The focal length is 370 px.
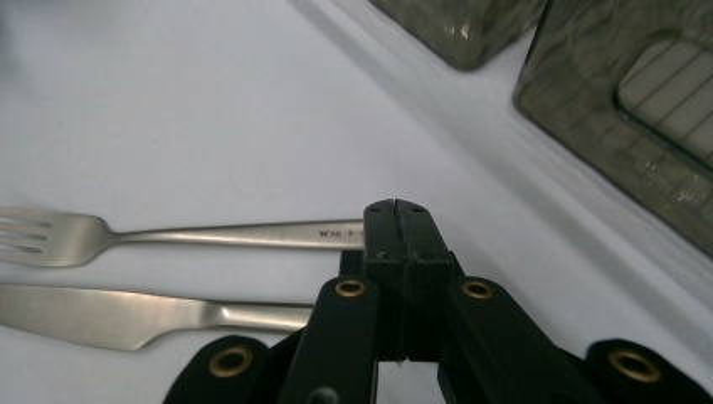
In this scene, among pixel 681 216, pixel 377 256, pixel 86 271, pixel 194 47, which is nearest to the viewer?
pixel 377 256

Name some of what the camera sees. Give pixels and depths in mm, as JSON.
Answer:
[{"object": "knife", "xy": [126, 315], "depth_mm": 139}]

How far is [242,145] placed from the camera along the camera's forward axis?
0.165 m

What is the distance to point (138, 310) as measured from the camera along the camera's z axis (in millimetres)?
139

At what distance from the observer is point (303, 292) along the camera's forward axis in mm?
135

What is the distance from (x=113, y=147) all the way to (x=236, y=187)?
71 millimetres

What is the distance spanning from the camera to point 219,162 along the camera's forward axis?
16.3 centimetres

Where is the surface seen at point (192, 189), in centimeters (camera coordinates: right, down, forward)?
(-7.1, -0.6, 15.9)

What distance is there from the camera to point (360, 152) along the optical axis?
0.156 meters

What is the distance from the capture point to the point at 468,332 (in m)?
0.061

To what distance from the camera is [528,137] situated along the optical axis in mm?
149

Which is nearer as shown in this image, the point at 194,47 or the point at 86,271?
the point at 86,271

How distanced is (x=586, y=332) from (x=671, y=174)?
5.7cm

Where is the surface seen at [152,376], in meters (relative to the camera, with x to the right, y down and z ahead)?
(-0.073, 0.062, 0.130)

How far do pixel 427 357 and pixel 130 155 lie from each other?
0.164 meters

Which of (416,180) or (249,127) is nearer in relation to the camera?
(416,180)

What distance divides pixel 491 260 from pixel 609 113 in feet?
0.203

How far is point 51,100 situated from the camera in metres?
0.193
